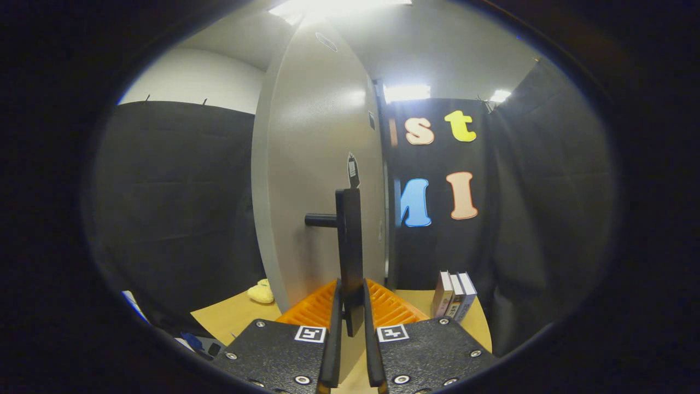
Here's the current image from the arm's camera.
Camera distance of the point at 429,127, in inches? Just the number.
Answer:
35.9
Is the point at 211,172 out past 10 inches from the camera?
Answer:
Yes.
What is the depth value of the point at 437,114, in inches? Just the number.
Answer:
35.1
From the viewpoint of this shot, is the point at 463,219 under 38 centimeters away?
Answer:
No.
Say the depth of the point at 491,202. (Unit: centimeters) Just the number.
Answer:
71.5
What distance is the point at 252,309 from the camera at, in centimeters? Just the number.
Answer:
57.9
